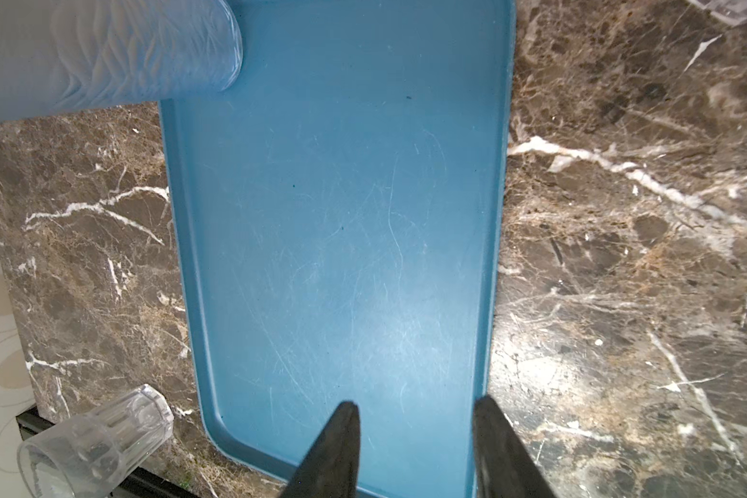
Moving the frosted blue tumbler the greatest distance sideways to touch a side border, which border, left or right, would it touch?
right
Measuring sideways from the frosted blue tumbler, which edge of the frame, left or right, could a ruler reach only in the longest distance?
right
